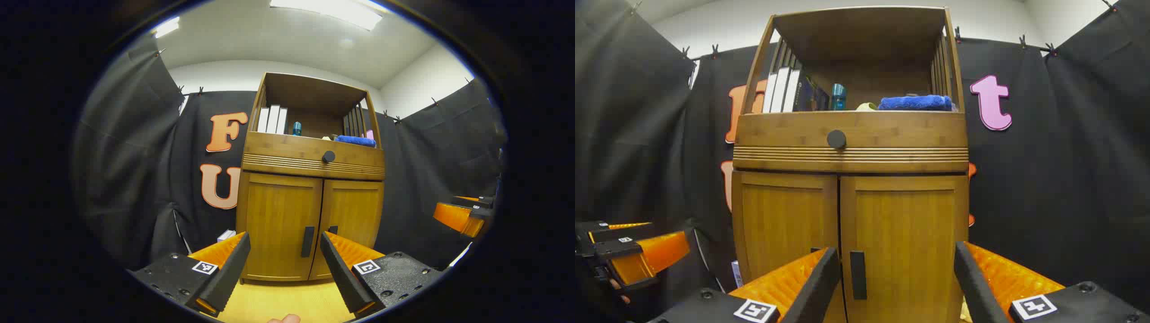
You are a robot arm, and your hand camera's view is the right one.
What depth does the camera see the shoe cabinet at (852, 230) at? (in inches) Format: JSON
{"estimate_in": 19.5}
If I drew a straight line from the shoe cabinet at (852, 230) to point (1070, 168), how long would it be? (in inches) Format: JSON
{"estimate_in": 39.6}
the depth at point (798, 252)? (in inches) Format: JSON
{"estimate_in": 19.7}
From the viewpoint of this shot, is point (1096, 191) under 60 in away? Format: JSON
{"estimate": true}
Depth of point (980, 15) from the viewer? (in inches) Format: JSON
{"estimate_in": 73.4}
